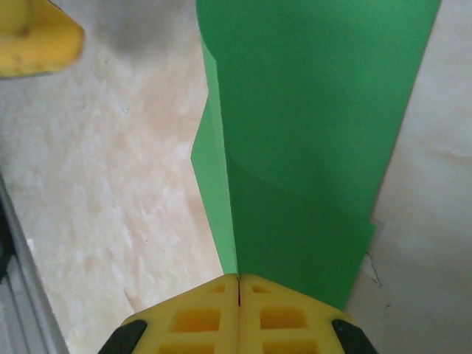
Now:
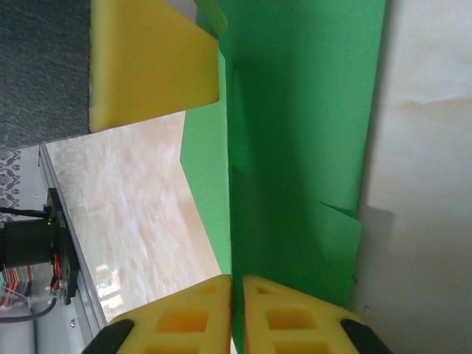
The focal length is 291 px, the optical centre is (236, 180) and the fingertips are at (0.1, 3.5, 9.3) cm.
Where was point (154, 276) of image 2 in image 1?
[139, 268]
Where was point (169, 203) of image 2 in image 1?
[175, 197]
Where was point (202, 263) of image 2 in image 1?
[208, 260]
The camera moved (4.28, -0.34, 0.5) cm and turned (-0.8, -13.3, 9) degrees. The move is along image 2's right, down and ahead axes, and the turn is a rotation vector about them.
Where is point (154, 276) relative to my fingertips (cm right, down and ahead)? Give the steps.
Same point in image 1: (139, 268)
Lens distortion: small
Without the rotation = (139, 268) rotated by (0.8, 13.3, -9) degrees = (224, 268)
Shift in x = 224 − 154 = 70 px
Pixels from centre = 224 − 236 = -12 px
Depth = (focal length × move right − pixels from centre × move ahead) / shift = (291 × 4.28 − (-12) × 0.5) / 70 = (1245.48 − (-6)) / 70 = 1251.48 / 70 = 17.9 cm
Right of the camera = (x − centre x) × depth / focal length = (154 − 236) × 17.9 / 291 = -5.0 cm
Down from the camera = (y − centre y) × depth / focal length = (276 − 180) × 17.9 / 291 = 5.9 cm
Offset = (right, down, depth) − fingertips = (-5.0, 5.9, 17.9) − (0.1, 3.5, 9.3) = (-5.1, 2.4, 8.6) cm
Would closing now pinch that exact spot? no
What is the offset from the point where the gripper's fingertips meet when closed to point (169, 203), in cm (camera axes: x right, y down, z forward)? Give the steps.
Same point in image 1: (175, 197)
Lens distortion: small
Without the rotation = (175, 197) rotated by (0.8, 13.3, -9) degrees = (246, 197)
Shift in x = 246 − 169 = 77 px
Pixels from centre = 246 − 236 = 10 px
Depth = (focal length × move right − pixels from centre × move ahead) / shift = (291 × 4.28 − 10 × 0.5) / 77 = (1245.48 − 5) / 77 = 1240.48 / 77 = 16.1 cm
Right of the camera = (x − centre x) × depth / focal length = (169 − 236) × 16.1 / 291 = -3.7 cm
Down from the camera = (y − centre y) × depth / focal length = (203 − 180) × 16.1 / 291 = 1.3 cm
Offset = (right, down, depth) − fingertips = (-3.7, 1.3, 16.1) − (0.1, 3.5, 9.3) = (-3.8, -2.2, 6.8) cm
Would closing now pinch that exact spot? no
